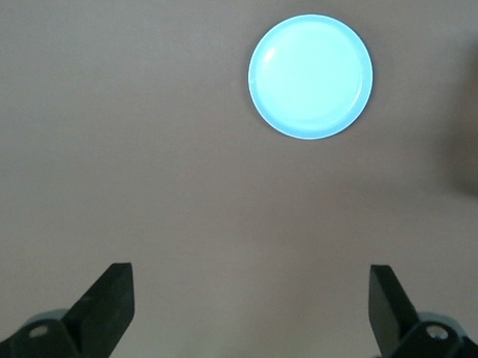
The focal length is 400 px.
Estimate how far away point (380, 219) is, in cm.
64.8
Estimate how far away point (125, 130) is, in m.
0.649
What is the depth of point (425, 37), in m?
0.602
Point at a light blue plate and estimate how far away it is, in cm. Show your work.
Pixel: (310, 64)
Endpoints: (266, 121), (354, 33)
Size in pixels = sqrt((354 - 266)^2 + (121 - 33)^2) = 124 px
Real size: about 18.6 cm
Distance = focal length * real size / size in pixels = 400 * 18.6 / 124 = 60.0 cm
